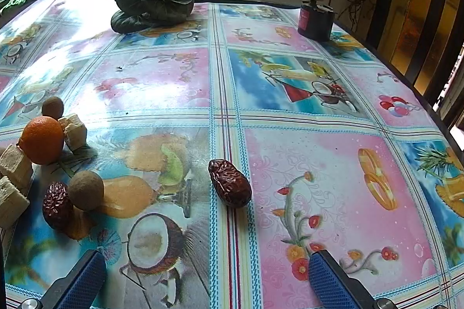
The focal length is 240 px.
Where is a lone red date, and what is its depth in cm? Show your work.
Position in the image: (229, 182)
Edge pixels: (217, 194), (240, 171)
Apparent span = sqrt((240 - 217)^2 + (194 - 171)^2) = 33 px
Actual span: about 1.7 cm
Depth = focal length * actual span / apparent span = 240 * 1.7 / 33 = 12.4 cm
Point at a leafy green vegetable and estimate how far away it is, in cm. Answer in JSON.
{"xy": [153, 0], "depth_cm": 28.9}
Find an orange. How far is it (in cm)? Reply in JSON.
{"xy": [41, 140], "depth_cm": 13.0}
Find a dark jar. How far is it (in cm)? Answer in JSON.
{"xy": [315, 18], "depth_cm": 27.5}
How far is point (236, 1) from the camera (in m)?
0.440
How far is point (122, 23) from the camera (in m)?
0.304
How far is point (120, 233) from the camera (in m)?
0.122
